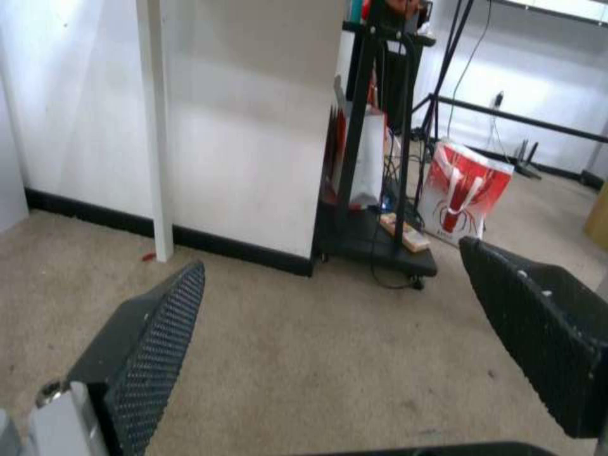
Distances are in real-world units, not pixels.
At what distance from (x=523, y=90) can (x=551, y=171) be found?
0.638m

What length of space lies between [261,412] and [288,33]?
2.089ft

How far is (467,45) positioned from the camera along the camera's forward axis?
249.1 cm

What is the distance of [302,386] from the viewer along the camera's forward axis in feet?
2.182

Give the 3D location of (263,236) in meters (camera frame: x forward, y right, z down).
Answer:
(0.926, -0.123, 0.002)

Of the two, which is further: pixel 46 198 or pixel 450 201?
pixel 450 201

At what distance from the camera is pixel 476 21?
2427mm

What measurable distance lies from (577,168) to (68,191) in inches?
143.96

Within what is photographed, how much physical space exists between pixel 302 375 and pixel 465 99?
2625mm

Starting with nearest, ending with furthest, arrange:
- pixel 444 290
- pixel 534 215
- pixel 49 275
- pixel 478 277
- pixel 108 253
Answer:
pixel 478 277 < pixel 49 275 < pixel 108 253 < pixel 444 290 < pixel 534 215

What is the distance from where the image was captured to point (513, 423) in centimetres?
69.4

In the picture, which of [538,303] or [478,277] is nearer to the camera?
[538,303]

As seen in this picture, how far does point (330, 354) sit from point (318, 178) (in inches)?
13.76

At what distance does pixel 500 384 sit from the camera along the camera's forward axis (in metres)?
0.773

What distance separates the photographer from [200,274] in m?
0.111

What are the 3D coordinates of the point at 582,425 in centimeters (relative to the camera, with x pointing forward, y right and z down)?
(7.2, 6.4, 3.3)

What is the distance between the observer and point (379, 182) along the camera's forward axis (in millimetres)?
1085

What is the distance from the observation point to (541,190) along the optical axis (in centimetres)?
228.7

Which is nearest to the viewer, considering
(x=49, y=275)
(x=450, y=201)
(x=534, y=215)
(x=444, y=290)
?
(x=49, y=275)

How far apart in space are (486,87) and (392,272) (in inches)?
87.01

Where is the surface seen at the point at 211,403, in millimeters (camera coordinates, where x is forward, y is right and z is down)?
(599, -181, 245)

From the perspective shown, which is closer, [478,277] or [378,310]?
[478,277]

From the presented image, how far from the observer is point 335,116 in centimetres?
107.0
